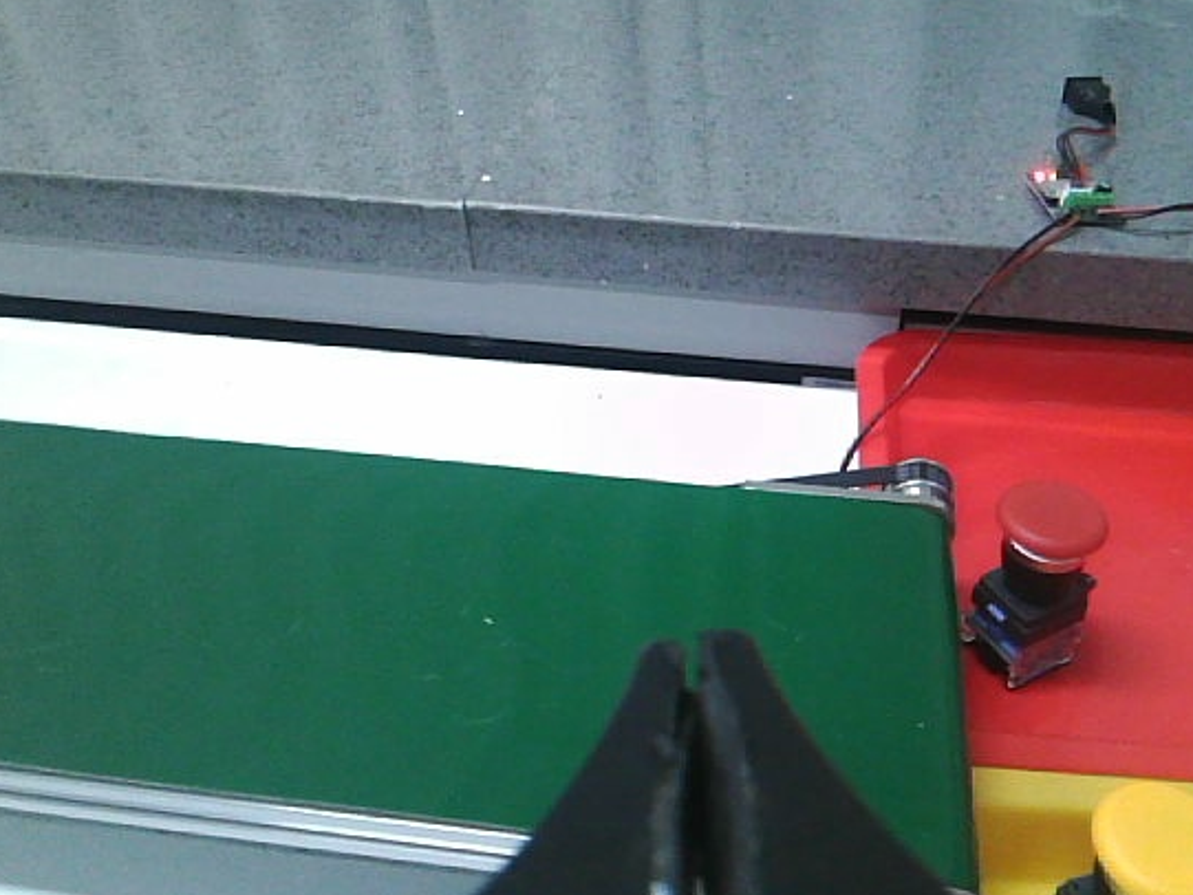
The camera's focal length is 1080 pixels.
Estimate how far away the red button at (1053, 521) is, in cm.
37.0
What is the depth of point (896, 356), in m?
0.546
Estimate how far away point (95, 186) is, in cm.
55.2
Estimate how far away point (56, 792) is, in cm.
31.3
